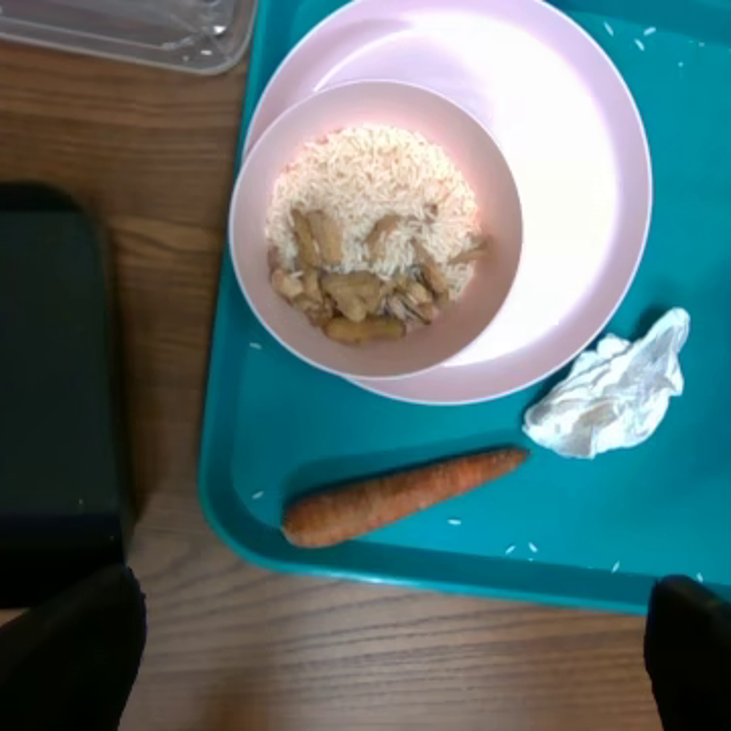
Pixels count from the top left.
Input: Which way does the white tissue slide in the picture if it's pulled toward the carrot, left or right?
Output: left
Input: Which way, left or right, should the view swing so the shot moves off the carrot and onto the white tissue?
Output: right
